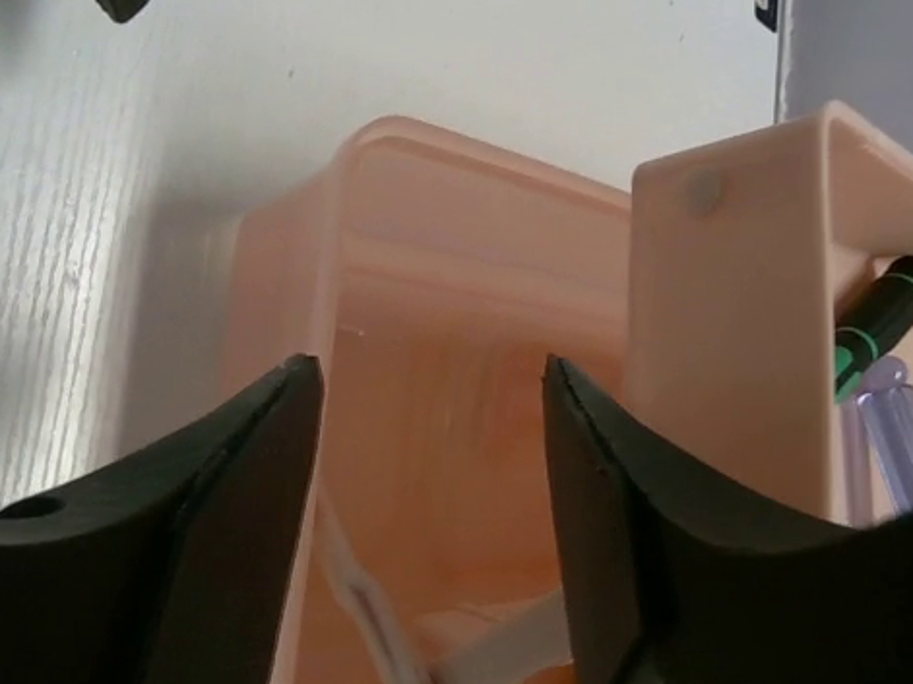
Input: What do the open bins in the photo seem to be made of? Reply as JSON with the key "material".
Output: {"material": "plastic"}
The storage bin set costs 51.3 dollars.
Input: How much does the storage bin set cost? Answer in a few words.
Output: 51.3 dollars
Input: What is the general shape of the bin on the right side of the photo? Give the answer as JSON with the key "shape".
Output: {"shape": "rectangular open box"}
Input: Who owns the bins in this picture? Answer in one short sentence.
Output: I can't tell from the photo who owns them.
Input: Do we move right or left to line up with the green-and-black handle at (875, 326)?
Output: right
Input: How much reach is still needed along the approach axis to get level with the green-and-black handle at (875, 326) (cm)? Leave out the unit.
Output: 4.5
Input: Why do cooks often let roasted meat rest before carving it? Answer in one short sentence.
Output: Resting helps the meat keep more of its juices when it is cut.
